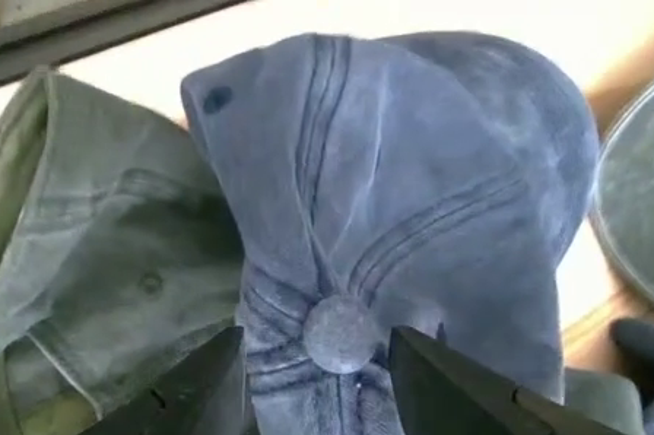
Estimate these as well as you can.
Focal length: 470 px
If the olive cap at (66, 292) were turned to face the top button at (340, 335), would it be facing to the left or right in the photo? right
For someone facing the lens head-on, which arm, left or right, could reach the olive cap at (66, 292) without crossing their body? right
